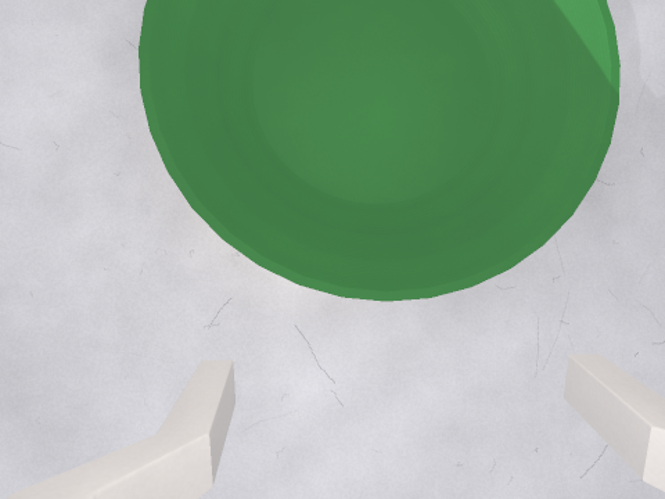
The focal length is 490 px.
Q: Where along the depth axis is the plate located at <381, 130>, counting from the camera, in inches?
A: 6.9 inches
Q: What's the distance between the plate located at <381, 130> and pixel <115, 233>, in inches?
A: 3.9 inches
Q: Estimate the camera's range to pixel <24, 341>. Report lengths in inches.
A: 6.3 inches
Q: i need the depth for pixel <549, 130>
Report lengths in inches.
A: 6.6 inches
